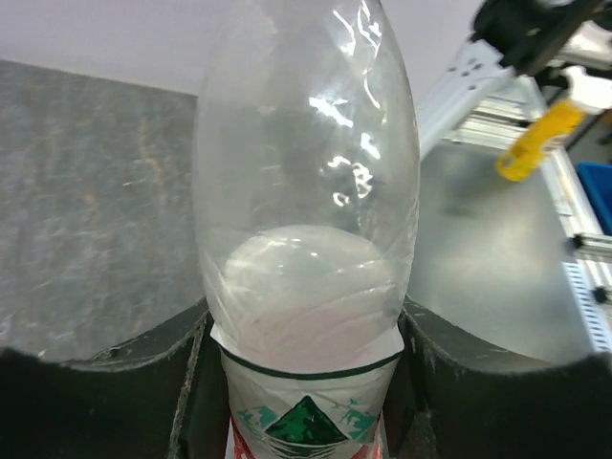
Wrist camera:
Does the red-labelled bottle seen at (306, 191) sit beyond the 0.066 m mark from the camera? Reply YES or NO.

YES

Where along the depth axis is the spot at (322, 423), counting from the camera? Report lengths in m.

0.09

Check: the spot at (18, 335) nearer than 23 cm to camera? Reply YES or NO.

NO

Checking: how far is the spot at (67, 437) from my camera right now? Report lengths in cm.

4

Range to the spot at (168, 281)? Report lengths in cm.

53

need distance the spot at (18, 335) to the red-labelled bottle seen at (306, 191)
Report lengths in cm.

52

